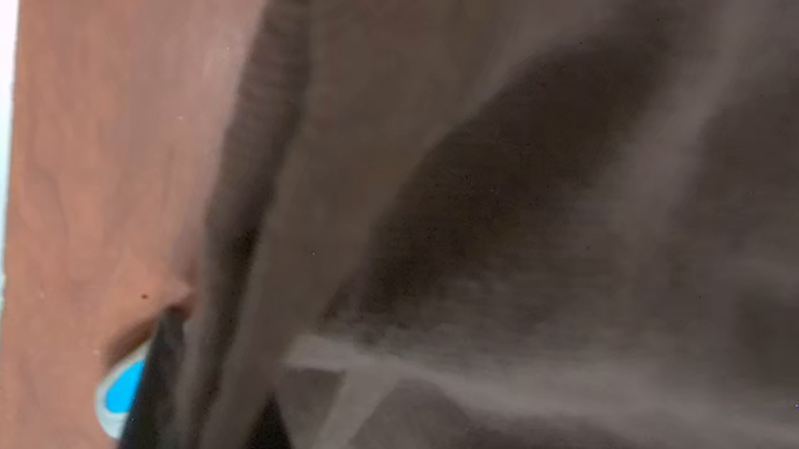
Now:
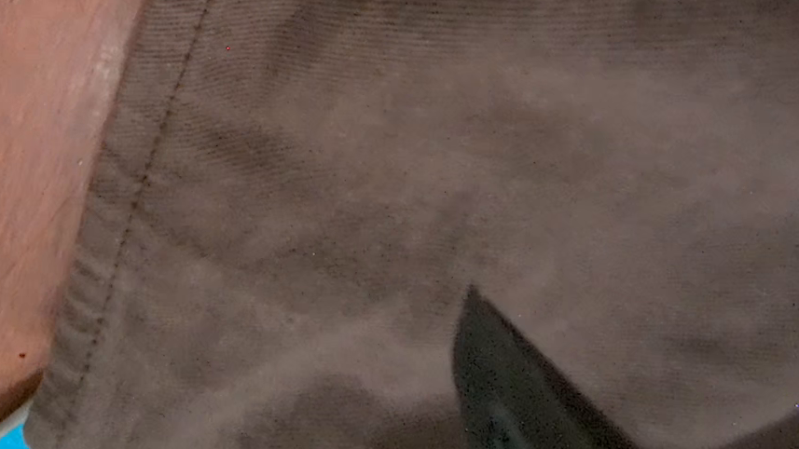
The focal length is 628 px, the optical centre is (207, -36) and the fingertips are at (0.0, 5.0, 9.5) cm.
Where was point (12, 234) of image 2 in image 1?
[129, 179]
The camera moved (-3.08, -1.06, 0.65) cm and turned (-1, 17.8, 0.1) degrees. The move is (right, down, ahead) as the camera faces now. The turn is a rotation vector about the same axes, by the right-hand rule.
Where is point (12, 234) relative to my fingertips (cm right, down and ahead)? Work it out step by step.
In image 1: (129, 179)
Lens distortion: small
Without the rotation = (129, 179) rotated by (1, -17.8, -0.1) degrees = (-83, 186)
Parallax in x = -83 - 12 = -95 px
Pixels from centre = -83 - 207 = -290 px
Depth = (focal length * move right - pixels from centre * move ahead) / parallax = (628 * (-3.08) - (-290) * 0.65) / (-95) = (-1934.24 - (-188.5)) / (-95) = -1745.74 / (-95) = 18.4 cm
Right of the camera ~ -5.7 cm
Down from the camera ~ 7.4 cm
From the fingertips = (right, down, depth) - fingertips = (-5.7, 7.4, 18.4) - (0.0, 5.0, 9.5) = (-5.7, 2.4, 8.9) cm
If I closed now, would that point be between the fingertips? no
